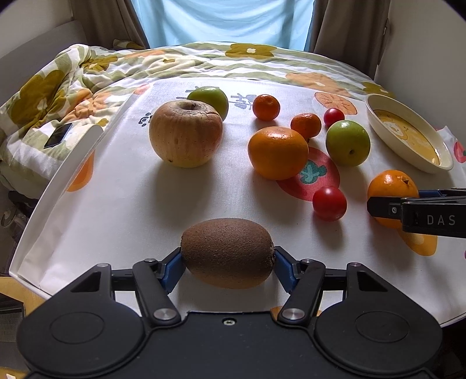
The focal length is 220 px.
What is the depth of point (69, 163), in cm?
17.7
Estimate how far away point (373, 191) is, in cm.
17.5
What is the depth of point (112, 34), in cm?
110.4
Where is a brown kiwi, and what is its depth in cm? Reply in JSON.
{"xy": [227, 253], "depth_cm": 12.4}
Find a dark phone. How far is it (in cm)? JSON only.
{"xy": [60, 132], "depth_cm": 57.5}
